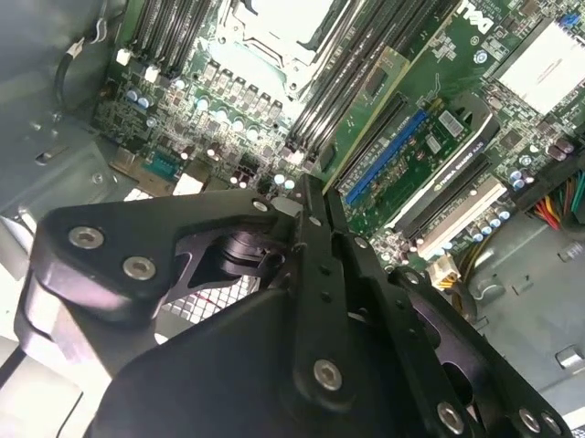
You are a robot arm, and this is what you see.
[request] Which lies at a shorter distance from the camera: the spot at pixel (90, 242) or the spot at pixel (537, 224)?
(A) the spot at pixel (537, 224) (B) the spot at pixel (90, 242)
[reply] (B) the spot at pixel (90, 242)
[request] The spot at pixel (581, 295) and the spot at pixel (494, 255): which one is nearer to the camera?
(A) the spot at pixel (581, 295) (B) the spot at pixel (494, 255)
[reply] (A) the spot at pixel (581, 295)
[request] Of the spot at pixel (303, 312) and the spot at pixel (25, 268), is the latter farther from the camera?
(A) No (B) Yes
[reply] (B) Yes
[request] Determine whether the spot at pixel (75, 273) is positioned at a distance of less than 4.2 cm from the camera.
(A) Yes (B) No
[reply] (B) No
